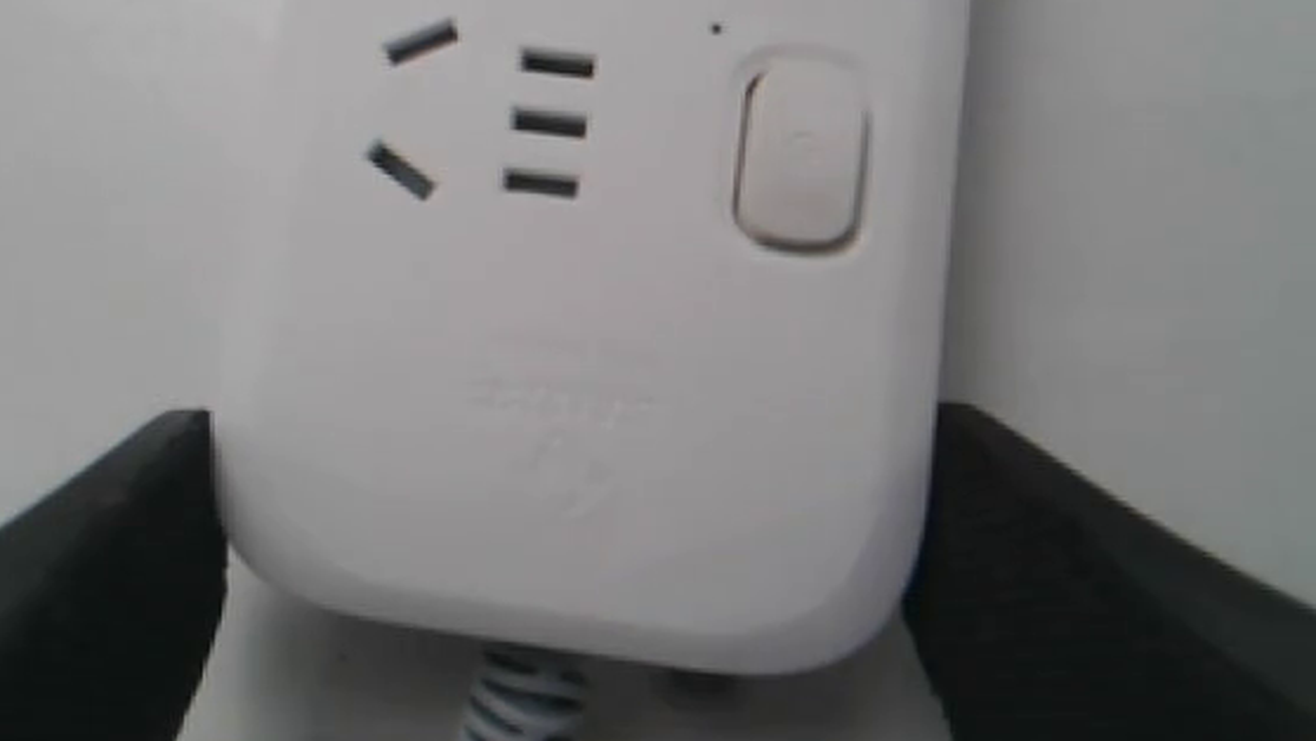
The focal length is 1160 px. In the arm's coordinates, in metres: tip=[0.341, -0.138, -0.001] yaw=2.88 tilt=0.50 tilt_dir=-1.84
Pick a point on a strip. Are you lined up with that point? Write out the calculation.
Strip: pixel (588, 305)
Where the gripper would land: (573, 538)
Offset right in the image ≈ 0.001 m
Offset up in the image ≈ 0.023 m
Image right, in the arm's axes = (cos(yaw), sin(yaw)) = (cos(2.88), sin(2.88)) = (-0.966, 0.259)
Image up, in the arm's axes = (-sin(yaw), cos(yaw)) = (-0.259, -0.966)
Move = offset right × image right + offset up × image up = 0.001 × (-0.966, 0.259) + 0.023 × (-0.259, -0.966) = (-0.007, -0.022) m
Goal = tip + move = (0.341, -0.138) + (-0.007, -0.022) = (0.334, -0.160) m
Distance to move = √((-0.007)² + (-0.022)²) = 0.023 m
Lined up (within 0.02 m)? 0.023 ≥ 0.02, so no
